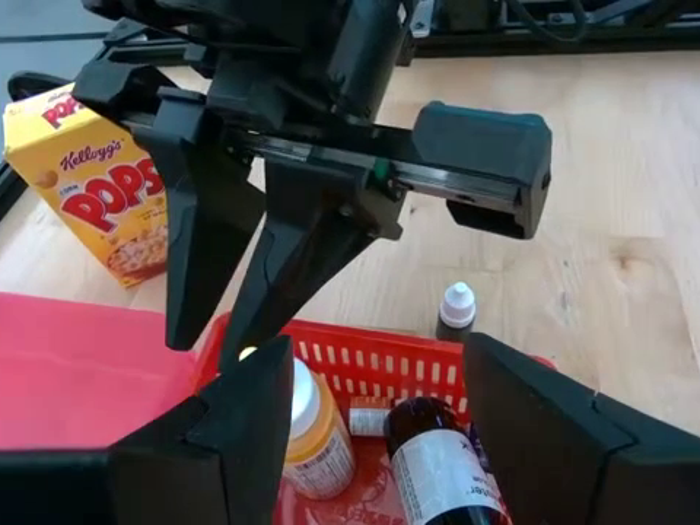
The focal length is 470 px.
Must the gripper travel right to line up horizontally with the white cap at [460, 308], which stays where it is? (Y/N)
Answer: Y.
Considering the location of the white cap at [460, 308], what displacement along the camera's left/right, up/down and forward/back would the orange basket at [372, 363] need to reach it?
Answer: Right: 0.043 meters, then up: 0.024 meters, then forward: 0.011 meters.
